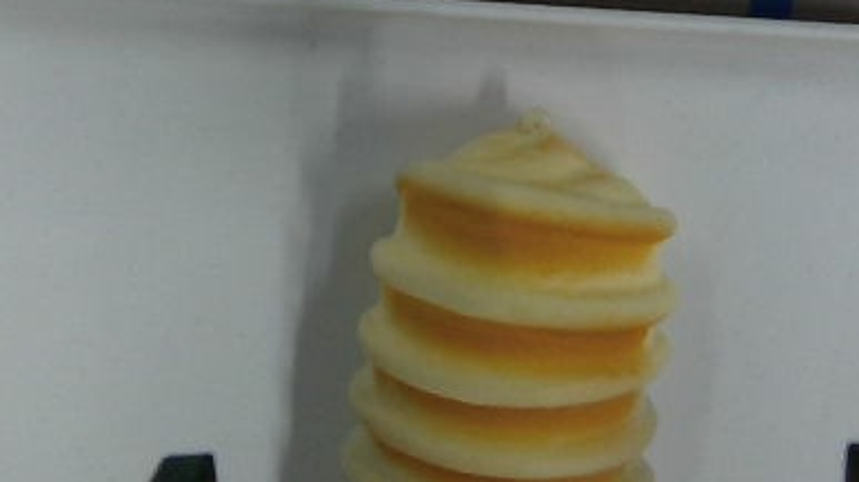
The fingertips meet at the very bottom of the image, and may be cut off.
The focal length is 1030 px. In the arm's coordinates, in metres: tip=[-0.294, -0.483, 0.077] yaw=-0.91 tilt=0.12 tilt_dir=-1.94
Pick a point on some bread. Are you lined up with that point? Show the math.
Bread: at (511, 367)
Going straight down, the gripper lands at: (500, 367)
Gap right in the image ≈ 0.002 m
Gap up in the image ≈ 0.000 m
Image right, in the arm's axes = (cos(yaw), sin(yaw)) = (cos(-0.91), sin(-0.91)) = (0.614, -0.790)
Image up, in the arm's axes = (-sin(yaw), cos(yaw)) = (0.790, 0.614)
Move = gap right × image right + gap up × image up = 0.002 × (0.614, -0.790) + 0.000 × (0.790, 0.614) = (0.001, -0.002) m
Goal = tip + move = (-0.294, -0.483) + (0.001, -0.002) = (-0.293, -0.485) m
Length of the move = √(0.001² + (-0.002)²) = 0.002 m
Lined up (within 0.02 m)? 0.002 < 0.02, so yes
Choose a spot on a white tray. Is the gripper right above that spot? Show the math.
White tray: at (1, 300)
Going straight down, the gripper lands at: (500, 367)
Gap right in the image ≈ -0.108 m
Gap up in the image ≈ 0.000 m
Image right, in the arm's axes = (cos(yaw), sin(yaw)) = (cos(-0.91), sin(-0.91)) = (0.614, -0.790)
Image up, in the arm's axes = (-sin(yaw), cos(yaw)) = (0.790, 0.614)
Move = gap right × image right + gap up × image up = -0.108 × (0.614, -0.790) + 0.000 × (0.790, 0.614) = (-0.066, 0.085) m
Goal = tip + move = (-0.294, -0.483) + (-0.066, 0.085) = (-0.360, -0.398) m
Length of the move = √((-0.066)² + 0.085²) = 0.108 m
Lined up (within 0.02 m)? 0.108 ≥ 0.02, so no
